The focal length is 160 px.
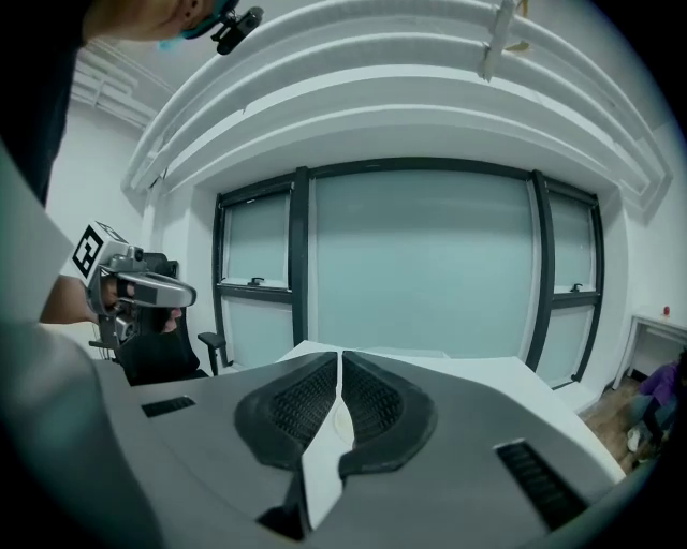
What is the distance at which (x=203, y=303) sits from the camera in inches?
47.48

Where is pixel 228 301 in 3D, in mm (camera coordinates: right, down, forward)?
(-1114, 293, 1376)

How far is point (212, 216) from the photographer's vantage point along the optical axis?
1.249m

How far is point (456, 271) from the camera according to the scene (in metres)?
0.882

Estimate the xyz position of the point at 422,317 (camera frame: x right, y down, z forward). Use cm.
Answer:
(50.4, 29.3, 94.9)

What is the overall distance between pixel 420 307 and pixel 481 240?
580 mm

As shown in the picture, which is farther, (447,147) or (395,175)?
(395,175)

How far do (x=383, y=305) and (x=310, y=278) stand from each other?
0.528m

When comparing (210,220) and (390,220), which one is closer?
(390,220)

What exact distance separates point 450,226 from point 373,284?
613mm

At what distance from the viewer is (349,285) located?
1.068 m

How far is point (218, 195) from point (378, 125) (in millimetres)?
1524

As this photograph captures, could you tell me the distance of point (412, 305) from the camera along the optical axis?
37.90 inches

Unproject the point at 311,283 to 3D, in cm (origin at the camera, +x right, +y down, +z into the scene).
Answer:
(-21.8, 8.3, 112.6)

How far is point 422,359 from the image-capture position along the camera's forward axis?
549 millimetres

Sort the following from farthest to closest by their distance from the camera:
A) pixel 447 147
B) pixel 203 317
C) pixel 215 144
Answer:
pixel 203 317
pixel 215 144
pixel 447 147

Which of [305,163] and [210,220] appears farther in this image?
[210,220]

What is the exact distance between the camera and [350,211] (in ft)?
3.430

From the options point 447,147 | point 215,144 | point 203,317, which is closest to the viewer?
point 447,147

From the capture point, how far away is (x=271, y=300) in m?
1.184

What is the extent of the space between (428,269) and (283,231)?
104.8 cm

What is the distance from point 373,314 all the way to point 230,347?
4.936 ft

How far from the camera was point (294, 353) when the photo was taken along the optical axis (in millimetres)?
596
